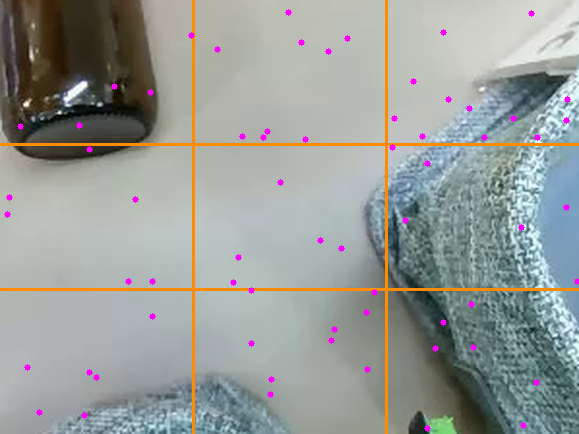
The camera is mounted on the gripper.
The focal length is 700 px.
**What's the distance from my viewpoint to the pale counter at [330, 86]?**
approx. 264 millimetres

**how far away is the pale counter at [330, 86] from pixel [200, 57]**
approx. 51 millimetres

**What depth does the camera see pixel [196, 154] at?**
approx. 260 millimetres

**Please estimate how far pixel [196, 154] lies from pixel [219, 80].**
approx. 30 millimetres

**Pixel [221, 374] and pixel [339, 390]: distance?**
approx. 43 millimetres

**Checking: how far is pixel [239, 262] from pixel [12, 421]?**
approx. 105 millimetres

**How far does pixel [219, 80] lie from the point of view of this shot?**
approx. 265 millimetres

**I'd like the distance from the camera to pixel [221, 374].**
approx. 245 millimetres

